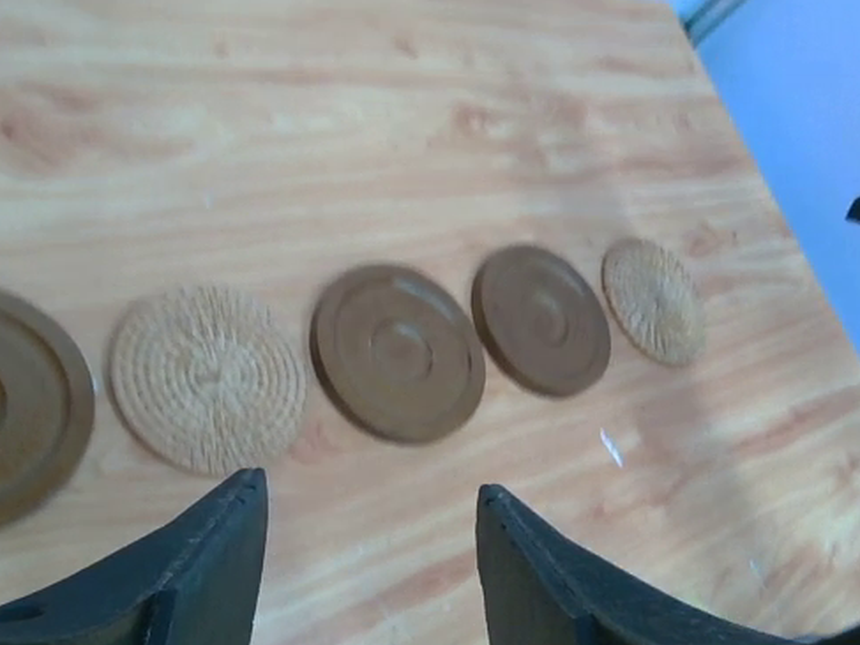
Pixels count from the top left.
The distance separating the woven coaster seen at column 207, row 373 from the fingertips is 21 centimeters.
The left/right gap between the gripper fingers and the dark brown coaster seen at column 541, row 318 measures 11 centimeters to the right.
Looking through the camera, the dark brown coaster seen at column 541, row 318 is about 46 centimeters away.
